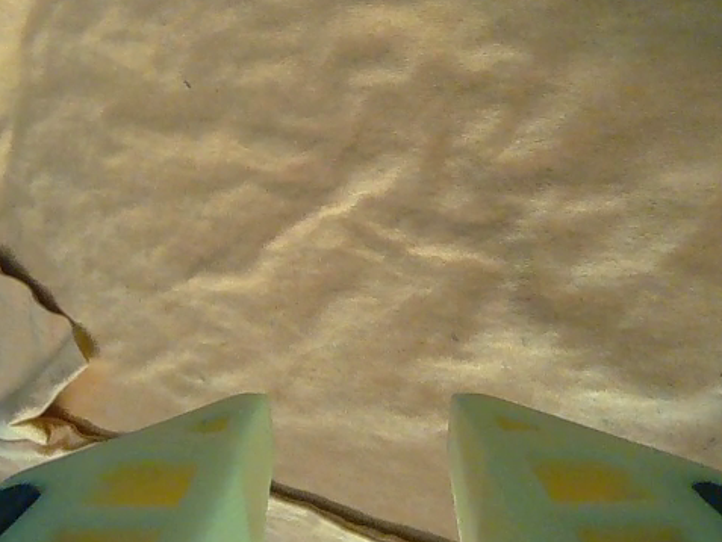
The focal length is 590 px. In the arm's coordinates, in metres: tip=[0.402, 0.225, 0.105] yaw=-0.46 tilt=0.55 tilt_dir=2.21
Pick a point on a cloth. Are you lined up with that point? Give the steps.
Cloth: pixel (367, 126)
Spot straight below the gripper: (509, 260)
Gap right in the image: about -0.045 m
Gap up in the image: about 0.037 m
Image right, in the arm's axes = (cos(yaw), sin(yaw)) = (cos(-0.46), sin(-0.46)) = (0.896, -0.444)
Image up, in the arm's axes = (-sin(yaw), cos(yaw)) = (0.444, 0.896)
Move = gap right * image right + gap up * image up = -0.045 * (0.896, -0.444) + 0.037 * (0.444, 0.896) = (-0.024, 0.053) m
Target = tip + move = (0.402, 0.225) + (-0.024, 0.053) = (0.378, 0.278) m
Length of the move = sqrt((-0.024)^2 + 0.053^2) = 0.058 m
Lined up (within 0.02 m)? 0.058 >= 0.02, so no
